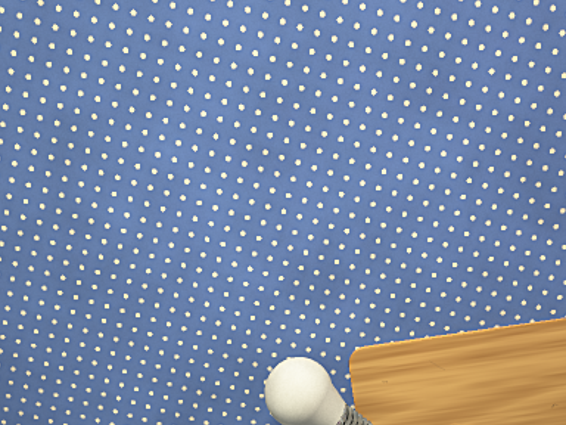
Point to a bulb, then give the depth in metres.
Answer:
(316, 405), 0.239 metres

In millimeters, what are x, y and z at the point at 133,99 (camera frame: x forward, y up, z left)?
(281, 67, 91)

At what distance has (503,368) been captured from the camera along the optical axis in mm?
269

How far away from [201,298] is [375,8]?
0.213 m

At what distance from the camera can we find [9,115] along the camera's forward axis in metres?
0.288

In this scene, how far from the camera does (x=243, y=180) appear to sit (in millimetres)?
279

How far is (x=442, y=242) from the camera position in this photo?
0.270 m

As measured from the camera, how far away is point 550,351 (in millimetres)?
266

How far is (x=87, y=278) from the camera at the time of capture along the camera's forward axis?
0.291 metres

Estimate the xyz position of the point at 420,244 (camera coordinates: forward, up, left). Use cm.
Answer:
(27.2, -2.2, -9.2)

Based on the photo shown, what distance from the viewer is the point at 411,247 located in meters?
0.272

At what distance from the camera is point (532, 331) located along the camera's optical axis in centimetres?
26.6
